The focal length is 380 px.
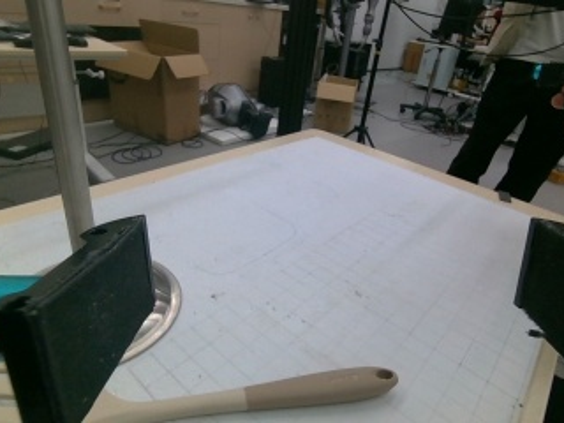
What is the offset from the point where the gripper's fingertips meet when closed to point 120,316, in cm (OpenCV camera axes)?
(-4.4, 1.2, -4.0)

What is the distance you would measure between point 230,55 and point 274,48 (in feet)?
1.78

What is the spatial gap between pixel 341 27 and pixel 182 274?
12.564ft

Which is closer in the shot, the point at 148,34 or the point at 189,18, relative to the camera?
the point at 148,34

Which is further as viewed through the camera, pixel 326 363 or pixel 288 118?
pixel 288 118

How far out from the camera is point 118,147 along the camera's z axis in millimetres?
2307

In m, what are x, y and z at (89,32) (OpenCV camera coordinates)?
(-0.883, -0.821, 1.777)

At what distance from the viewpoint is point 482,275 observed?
442 millimetres

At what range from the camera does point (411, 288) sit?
0.41m

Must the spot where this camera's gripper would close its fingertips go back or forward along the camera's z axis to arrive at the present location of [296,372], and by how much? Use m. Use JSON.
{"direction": "forward", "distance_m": 0.190}

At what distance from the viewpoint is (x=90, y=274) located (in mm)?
63

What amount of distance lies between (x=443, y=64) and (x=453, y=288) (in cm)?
453.5

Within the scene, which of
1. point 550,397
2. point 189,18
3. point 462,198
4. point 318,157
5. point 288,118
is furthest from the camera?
point 189,18

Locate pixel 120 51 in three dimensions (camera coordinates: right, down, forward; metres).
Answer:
(-0.627, -0.622, 1.509)

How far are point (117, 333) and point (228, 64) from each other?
3.37m

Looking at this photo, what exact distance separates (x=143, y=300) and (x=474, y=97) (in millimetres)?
4581

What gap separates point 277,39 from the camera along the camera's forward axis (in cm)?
349.0

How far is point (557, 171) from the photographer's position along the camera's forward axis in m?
2.75

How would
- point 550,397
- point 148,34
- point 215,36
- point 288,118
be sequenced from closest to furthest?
point 550,397, point 288,118, point 148,34, point 215,36

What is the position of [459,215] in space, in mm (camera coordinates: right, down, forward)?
(272, 7, 574)

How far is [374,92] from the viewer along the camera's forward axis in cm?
443.2

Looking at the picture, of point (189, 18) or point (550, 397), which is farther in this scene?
point (189, 18)

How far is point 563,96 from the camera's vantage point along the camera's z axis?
1.361ft

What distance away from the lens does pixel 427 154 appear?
111.90 inches

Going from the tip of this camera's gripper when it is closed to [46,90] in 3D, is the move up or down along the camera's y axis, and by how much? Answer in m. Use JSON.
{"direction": "up", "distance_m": 0.083}

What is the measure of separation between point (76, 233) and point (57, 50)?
0.13 m

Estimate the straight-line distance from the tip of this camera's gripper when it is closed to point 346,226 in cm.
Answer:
40.4
